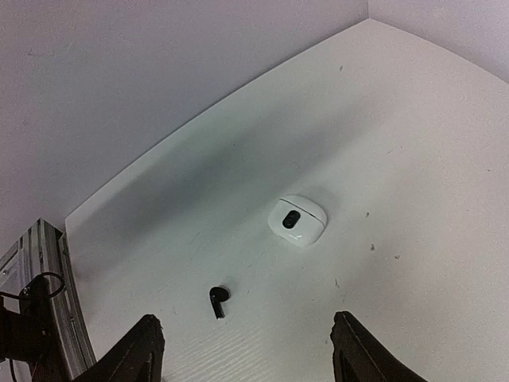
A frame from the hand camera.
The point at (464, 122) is 0.0 cm above the table.
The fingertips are 14.9 cm off the table.
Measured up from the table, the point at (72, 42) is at 20.4 cm.
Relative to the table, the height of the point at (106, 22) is 19.9 cm.
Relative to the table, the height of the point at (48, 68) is 19.8 cm.
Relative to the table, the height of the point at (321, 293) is 0.0 cm.
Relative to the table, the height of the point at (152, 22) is 16.5 cm.
